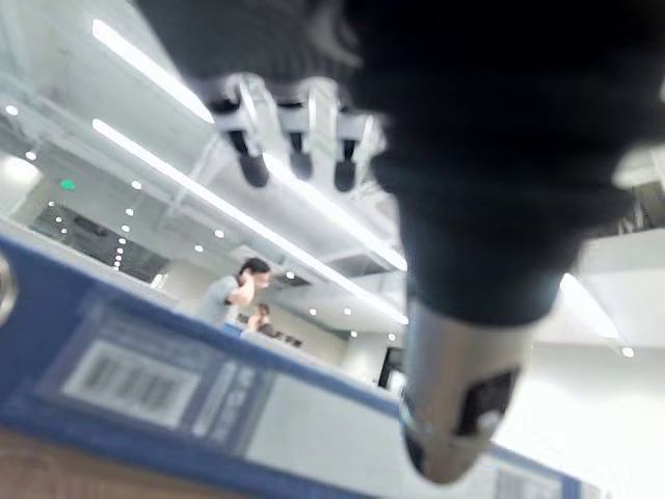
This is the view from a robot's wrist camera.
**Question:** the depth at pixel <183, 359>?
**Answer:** roughly 0.073 m

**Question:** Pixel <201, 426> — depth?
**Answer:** roughly 0.071 m

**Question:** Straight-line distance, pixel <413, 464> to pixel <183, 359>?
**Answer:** roughly 0.055 m

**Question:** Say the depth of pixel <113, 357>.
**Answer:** roughly 0.067 m

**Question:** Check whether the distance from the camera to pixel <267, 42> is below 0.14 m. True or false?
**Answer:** true

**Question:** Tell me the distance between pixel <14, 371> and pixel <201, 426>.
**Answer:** roughly 0.037 m

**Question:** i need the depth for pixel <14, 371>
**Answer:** roughly 0.059 m

